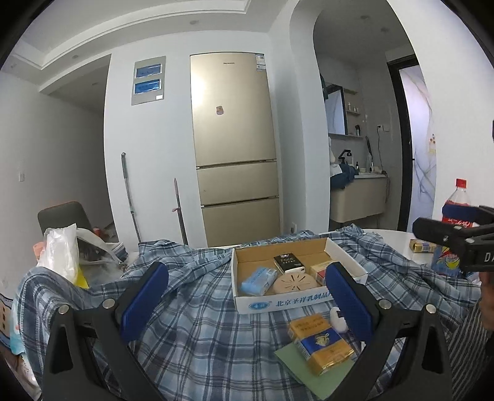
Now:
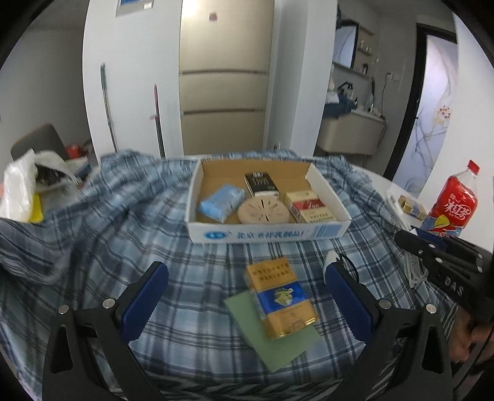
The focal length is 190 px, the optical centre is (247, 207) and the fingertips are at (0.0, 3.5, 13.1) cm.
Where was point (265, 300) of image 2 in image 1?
[308, 344]
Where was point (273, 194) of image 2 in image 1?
[300, 269]
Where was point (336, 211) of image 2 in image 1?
[354, 270]
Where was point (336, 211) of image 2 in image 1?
[354, 271]
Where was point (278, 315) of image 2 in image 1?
[320, 353]
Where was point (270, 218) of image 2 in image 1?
[301, 288]
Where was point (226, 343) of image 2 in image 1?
[279, 384]
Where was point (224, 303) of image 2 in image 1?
[273, 354]
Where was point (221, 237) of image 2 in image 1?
[263, 307]
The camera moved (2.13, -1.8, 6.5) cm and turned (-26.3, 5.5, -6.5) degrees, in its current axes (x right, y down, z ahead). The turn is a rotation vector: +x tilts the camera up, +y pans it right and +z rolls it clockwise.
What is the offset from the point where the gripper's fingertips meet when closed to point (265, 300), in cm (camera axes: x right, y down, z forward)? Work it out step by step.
Match in image 1: (308, 344)
Lens distortion: too large to triangulate
Depth ≈ 17.2 cm
Right of the camera ≈ 1.8 cm
Down from the camera ≈ 9.2 cm
Offset = (right, down, depth) − fingertips = (1.8, 9.2, 17.2) − (0.0, 3.5, 13.1) = (1.8, 5.7, 4.1) cm
If I closed now, would that point be between the fingertips? no
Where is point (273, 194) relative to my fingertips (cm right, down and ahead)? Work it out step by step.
Match in image 1: (300, 269)
Lens distortion: too large to triangulate
Depth ≈ 33.6 cm
Right of the camera ≈ 4.8 cm
Down from the camera ≈ -2.4 cm
Offset = (right, down, depth) − fingertips = (4.8, -2.4, 33.6) − (0.0, 3.5, 13.1) = (4.8, -5.9, 20.5) cm
If I closed now, would that point be between the fingertips? no
